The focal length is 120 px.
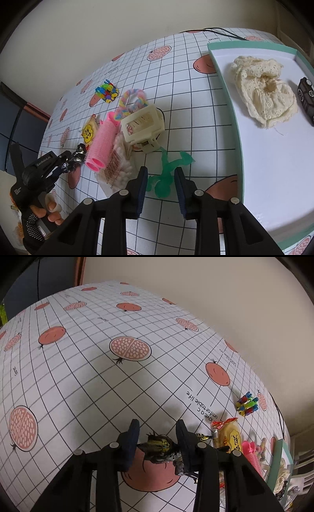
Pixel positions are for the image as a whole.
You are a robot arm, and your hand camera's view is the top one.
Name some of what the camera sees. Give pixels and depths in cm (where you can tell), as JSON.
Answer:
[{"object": "cotton swab packet", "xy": [116, 170], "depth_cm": 12.1}, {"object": "cream lace cloth", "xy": [265, 96]}, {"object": "teal-rimmed tray", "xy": [235, 125], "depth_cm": 9.7}, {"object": "black toy car", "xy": [306, 98]}]

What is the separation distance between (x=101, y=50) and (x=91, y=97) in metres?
0.287

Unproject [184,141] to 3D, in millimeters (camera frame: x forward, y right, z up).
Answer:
(140, 30, -4)

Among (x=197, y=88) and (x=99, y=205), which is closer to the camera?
(x=99, y=205)

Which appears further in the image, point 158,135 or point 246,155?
point 158,135

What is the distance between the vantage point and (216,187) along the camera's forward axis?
4.19 inches

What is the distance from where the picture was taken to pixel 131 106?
0.168 meters

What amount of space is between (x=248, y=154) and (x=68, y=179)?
351mm

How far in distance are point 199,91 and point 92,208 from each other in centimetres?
17.9

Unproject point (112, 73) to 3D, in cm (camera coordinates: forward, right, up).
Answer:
(31.3, -14.4, 20.0)

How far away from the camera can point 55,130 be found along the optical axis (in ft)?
1.333

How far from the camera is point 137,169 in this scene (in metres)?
0.152

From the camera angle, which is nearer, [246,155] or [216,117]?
[246,155]

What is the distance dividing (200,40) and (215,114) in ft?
0.727

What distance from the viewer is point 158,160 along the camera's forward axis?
14.6 cm

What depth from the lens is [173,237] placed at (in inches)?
3.98

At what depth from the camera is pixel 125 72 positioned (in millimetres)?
270

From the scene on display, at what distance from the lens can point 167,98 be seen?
177mm
